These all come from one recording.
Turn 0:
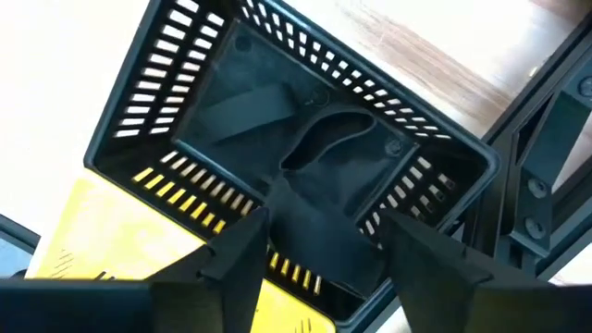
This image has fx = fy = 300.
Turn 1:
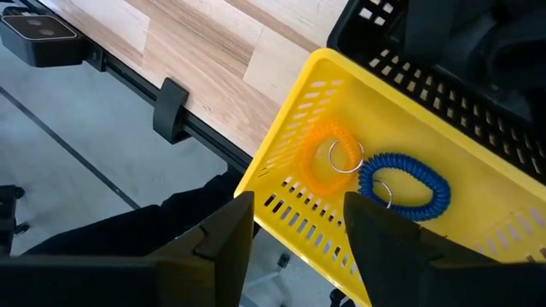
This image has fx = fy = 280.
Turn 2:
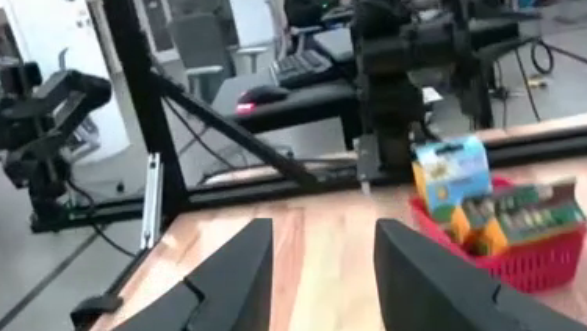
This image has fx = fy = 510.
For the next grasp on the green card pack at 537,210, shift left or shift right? Right.
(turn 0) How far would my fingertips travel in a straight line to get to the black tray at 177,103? 4.5 inches.
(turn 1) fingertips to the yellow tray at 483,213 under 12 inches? Yes.
